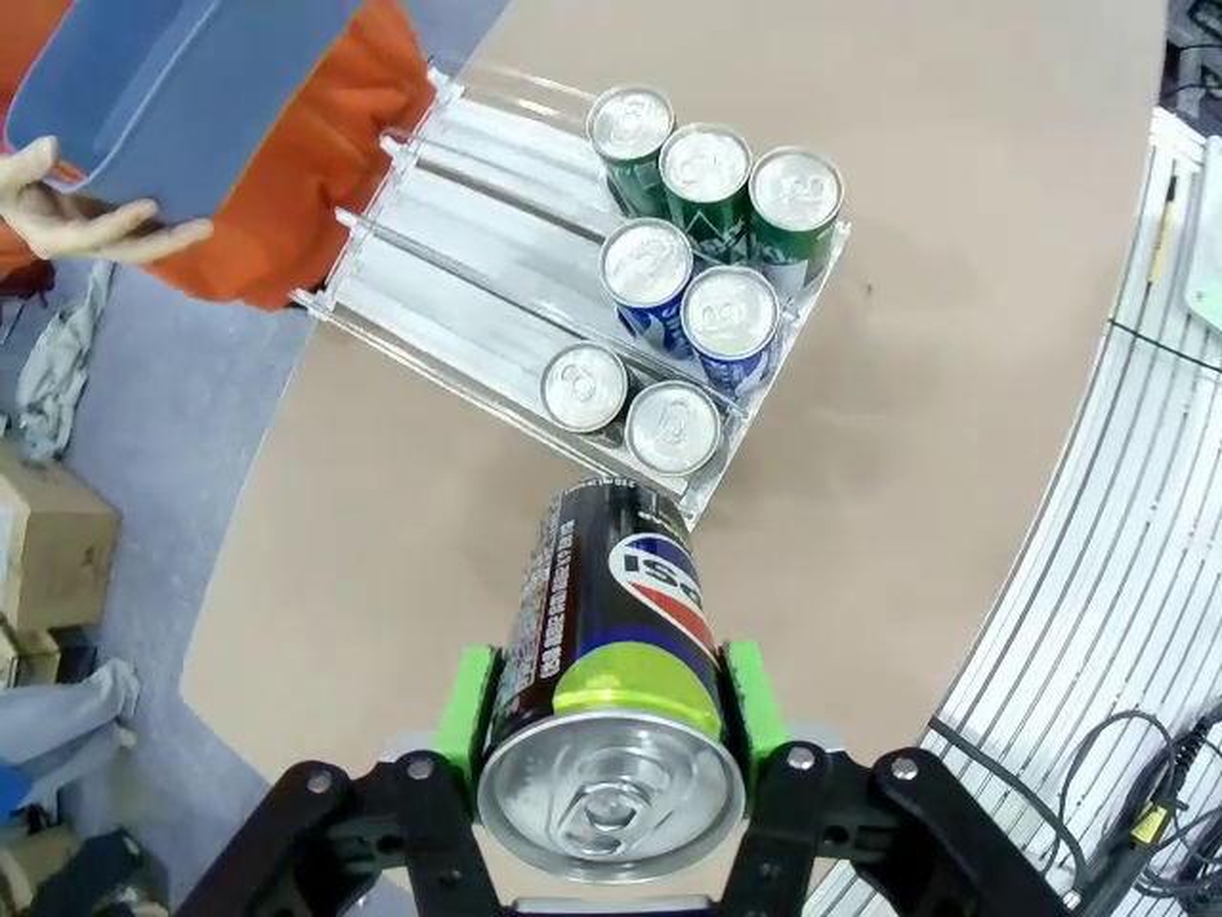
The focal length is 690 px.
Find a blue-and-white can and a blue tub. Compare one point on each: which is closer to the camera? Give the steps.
Blue-and-white can: pixel (732, 306), depth: about 35.0 cm
Blue tub: pixel (159, 94), depth: about 24.2 cm
Depths: 24.2 < 35.0
Answer: blue tub
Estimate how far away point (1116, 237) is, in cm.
43.0
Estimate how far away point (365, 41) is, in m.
0.547
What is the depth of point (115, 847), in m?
1.544
